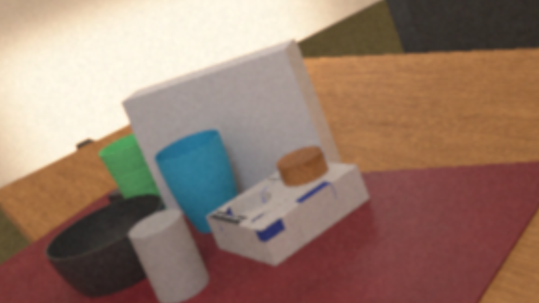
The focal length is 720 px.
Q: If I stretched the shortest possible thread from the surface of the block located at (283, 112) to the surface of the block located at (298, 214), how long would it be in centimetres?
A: 1.1 centimetres
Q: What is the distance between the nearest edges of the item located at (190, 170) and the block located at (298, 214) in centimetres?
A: 2.7 centimetres
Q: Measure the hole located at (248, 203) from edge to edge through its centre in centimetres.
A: 4.7 centimetres
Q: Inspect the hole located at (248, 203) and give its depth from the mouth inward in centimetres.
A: 1.4 centimetres
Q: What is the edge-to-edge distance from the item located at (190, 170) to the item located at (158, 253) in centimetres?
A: 7.1 centimetres
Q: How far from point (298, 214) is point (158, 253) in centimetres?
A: 12.6 centimetres
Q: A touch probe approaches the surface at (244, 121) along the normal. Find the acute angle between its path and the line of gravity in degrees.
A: 90°
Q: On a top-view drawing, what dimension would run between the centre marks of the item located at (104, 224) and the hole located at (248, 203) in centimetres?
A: 15.4 centimetres
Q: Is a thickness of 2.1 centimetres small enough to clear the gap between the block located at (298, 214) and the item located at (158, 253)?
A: yes
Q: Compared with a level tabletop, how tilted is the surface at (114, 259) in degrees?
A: 81°
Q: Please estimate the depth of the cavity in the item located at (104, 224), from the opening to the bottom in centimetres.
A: 5.1 centimetres
